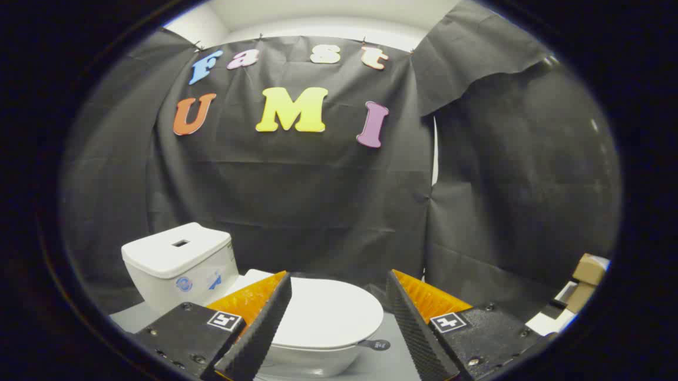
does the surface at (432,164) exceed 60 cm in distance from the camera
Yes.
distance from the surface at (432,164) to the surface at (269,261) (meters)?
~1.183 m
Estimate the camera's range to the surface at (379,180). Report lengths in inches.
It's about 42.5 in away.
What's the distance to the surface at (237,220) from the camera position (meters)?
That's 1.021 m.
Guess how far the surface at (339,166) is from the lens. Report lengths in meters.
That's 1.047 m.
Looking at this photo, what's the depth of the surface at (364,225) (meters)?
1.105 m.
